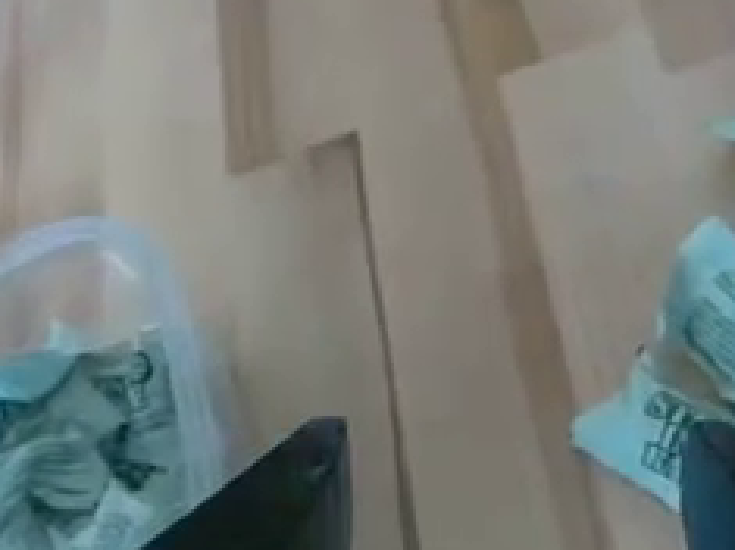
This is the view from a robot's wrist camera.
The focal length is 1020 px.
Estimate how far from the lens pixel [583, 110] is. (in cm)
Pixel [583, 110] sits about 26.6 cm away.
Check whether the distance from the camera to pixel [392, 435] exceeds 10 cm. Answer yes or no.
Yes.
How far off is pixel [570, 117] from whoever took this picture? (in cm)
The depth is 26.8 cm.
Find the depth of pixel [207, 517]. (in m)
Looks like 0.082 m.
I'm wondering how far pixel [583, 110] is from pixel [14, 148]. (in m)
Around 0.198 m, point to point.
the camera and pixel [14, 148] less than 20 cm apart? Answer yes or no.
No.
